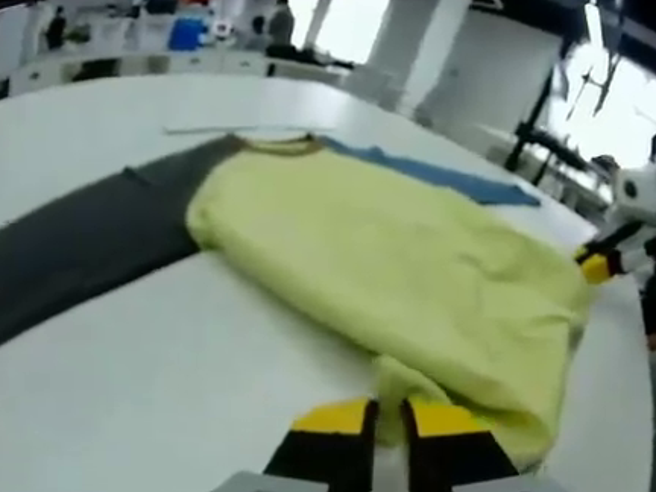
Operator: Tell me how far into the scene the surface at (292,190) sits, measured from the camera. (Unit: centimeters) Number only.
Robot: 27.5
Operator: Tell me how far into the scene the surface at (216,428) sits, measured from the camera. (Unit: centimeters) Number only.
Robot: 10.9
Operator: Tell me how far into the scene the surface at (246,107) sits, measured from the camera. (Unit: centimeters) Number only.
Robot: 54.8
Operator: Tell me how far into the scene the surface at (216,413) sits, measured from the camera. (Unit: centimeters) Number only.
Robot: 11.5
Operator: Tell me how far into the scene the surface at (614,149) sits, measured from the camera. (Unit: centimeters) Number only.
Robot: 289.4
